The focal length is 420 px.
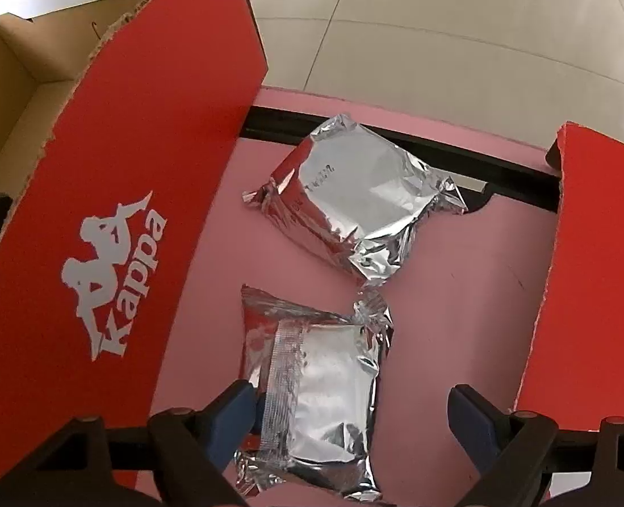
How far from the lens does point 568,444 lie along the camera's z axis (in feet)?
0.241

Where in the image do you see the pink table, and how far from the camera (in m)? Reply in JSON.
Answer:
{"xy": [489, 306], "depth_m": 0.188}

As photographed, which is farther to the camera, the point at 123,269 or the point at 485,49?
the point at 485,49

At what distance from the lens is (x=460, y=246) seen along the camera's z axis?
0.201 metres

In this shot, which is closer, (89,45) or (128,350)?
(128,350)

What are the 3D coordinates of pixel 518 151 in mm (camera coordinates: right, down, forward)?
(115, -60, 215)

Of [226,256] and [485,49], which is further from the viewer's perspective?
[485,49]

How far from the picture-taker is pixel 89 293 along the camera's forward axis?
0.450 ft

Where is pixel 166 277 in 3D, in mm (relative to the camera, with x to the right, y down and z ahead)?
(-69, 10, 191)

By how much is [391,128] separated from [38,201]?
0.607ft

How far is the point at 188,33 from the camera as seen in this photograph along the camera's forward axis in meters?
0.161

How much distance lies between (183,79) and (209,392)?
14.3 centimetres

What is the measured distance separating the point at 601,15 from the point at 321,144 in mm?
841

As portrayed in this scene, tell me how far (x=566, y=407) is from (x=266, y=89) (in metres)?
0.237

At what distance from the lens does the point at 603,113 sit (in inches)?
20.64

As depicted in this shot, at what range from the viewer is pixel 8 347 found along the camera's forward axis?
9.9cm

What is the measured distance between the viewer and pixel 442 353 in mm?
184

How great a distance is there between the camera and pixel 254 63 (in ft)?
0.771
